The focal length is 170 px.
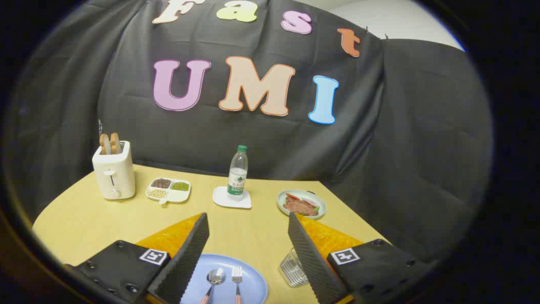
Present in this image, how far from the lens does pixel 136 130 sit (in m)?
0.619

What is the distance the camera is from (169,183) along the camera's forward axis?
522 mm

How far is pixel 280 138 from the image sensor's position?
858 mm

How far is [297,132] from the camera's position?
2.878 feet

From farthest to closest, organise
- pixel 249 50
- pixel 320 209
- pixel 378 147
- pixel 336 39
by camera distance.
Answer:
1. pixel 378 147
2. pixel 336 39
3. pixel 249 50
4. pixel 320 209

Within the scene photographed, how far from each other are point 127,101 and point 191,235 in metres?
0.868

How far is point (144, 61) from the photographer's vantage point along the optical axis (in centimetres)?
52.1

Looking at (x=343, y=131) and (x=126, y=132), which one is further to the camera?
(x=343, y=131)

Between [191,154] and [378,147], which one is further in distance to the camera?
[378,147]

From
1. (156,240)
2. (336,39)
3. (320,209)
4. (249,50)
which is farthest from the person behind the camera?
(336,39)

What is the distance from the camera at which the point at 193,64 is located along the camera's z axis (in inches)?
24.29

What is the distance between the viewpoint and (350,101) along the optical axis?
92.2 cm

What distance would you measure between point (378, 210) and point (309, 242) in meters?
1.155

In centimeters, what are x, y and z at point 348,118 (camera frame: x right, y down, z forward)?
(48.0, -22.9, 92.2)

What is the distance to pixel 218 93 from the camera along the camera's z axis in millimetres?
699

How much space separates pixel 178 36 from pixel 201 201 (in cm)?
87.5

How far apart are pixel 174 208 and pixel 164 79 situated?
65.0 cm

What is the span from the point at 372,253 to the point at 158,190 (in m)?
0.591

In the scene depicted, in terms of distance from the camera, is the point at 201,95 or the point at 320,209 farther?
the point at 201,95

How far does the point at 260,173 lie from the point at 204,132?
38.1 centimetres

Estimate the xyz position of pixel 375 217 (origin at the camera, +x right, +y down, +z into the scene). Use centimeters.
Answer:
(74.8, 51.6, 90.3)

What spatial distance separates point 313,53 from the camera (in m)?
0.767

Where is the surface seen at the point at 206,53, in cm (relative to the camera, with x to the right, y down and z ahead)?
(-28.6, -53.5, 61.7)
